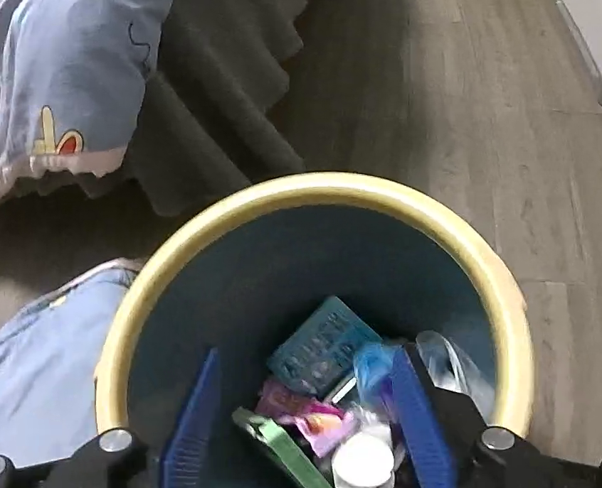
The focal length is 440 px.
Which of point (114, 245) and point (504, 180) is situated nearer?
point (504, 180)

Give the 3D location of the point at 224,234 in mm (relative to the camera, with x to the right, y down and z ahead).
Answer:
(-54, -7, 307)

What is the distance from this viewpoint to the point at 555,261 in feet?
1.55

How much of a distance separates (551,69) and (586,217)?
0.33 m

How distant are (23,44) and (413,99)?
1.946 ft

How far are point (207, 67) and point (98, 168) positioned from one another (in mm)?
175

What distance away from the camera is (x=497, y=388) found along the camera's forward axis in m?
0.20

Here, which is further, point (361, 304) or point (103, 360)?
point (361, 304)

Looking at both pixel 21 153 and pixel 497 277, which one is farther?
pixel 21 153

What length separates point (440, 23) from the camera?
2.632ft

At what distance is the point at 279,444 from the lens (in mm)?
322

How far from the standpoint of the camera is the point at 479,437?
0.07 m

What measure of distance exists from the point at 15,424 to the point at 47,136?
24.4cm

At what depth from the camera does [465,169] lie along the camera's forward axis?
0.59 metres

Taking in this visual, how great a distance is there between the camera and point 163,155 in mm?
460

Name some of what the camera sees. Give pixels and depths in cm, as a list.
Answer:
- teal packet (323, 345): 40.0 cm
- white cup (363, 459): 32.6 cm

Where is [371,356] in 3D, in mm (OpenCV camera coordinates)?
(61, 96, 364)

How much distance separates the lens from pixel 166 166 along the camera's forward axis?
472 mm
